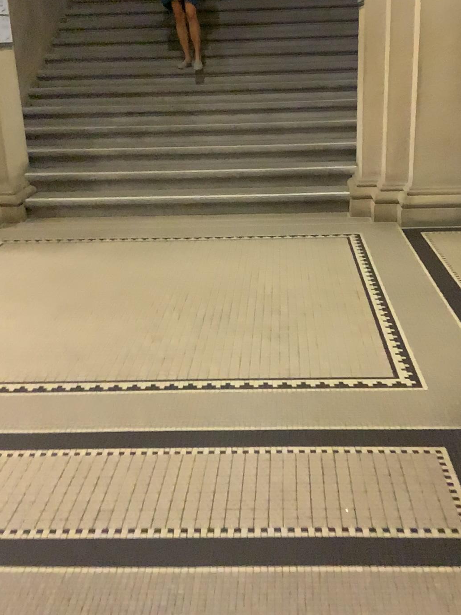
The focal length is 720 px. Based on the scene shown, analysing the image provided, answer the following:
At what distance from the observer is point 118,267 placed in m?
4.63

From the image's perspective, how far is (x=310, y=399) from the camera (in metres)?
2.88

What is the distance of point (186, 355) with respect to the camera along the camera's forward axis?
132 inches

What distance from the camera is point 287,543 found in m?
2.08

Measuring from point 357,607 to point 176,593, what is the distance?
0.47 meters

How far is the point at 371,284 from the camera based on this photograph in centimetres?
411

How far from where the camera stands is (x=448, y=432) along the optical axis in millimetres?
2579

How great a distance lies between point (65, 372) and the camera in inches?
127

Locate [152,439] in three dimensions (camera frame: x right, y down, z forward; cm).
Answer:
(-28, 48, 266)

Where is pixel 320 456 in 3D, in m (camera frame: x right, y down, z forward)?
(0.31, 0.51, 2.50)

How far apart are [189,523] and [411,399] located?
1089 mm

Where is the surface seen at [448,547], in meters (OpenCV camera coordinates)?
(0.61, 0.67, 2.03)

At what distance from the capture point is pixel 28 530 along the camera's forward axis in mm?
2204

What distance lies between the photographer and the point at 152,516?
2.24 metres

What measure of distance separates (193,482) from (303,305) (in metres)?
1.67
